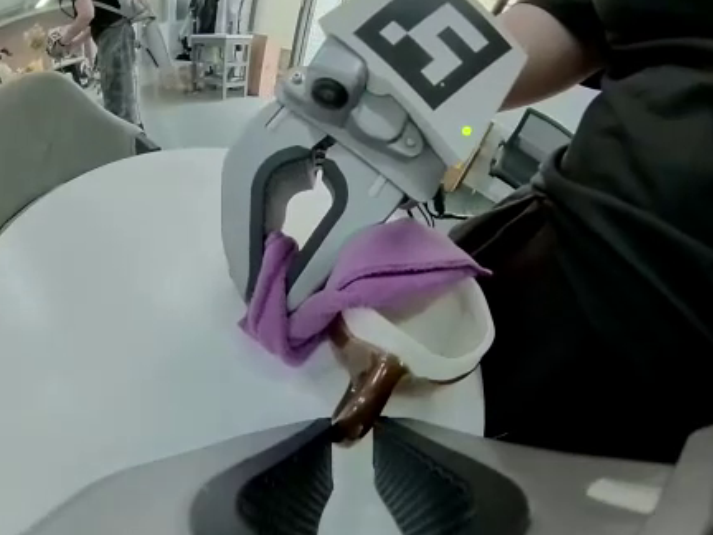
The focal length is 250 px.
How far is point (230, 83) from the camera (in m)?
2.45
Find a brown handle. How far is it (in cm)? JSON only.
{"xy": [358, 410], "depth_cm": 10.9}
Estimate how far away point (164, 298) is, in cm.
16.6
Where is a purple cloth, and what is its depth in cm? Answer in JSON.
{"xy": [391, 265], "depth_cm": 11.0}
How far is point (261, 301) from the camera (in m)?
0.13
